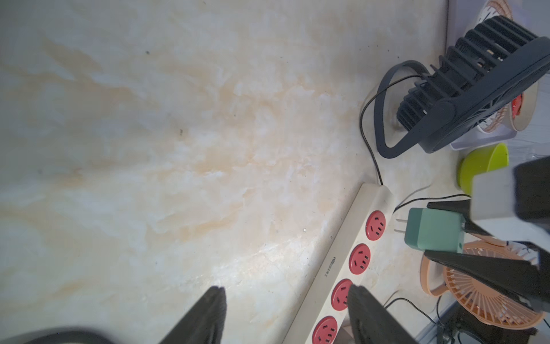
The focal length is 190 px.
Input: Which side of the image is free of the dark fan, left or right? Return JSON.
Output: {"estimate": "left"}
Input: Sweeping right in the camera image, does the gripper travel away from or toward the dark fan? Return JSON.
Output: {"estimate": "toward"}
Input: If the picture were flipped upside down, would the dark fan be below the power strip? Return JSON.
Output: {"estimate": "yes"}
